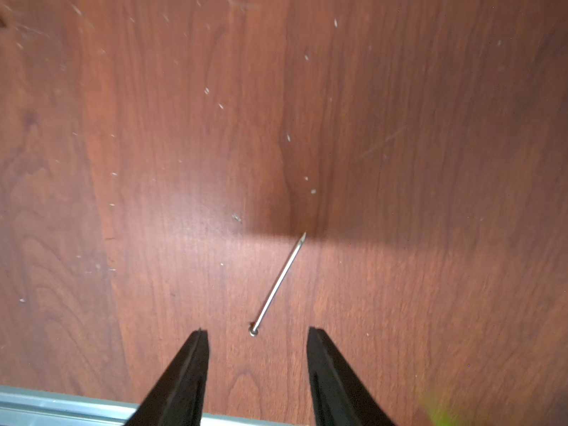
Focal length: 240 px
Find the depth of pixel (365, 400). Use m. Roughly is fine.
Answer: 0.06
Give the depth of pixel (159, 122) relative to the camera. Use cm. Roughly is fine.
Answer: 12
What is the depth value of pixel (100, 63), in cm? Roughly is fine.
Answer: 11
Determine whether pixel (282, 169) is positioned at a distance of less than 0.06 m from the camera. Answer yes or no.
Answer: No.
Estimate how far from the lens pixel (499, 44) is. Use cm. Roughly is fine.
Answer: 12
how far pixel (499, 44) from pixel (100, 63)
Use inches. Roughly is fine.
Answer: 8
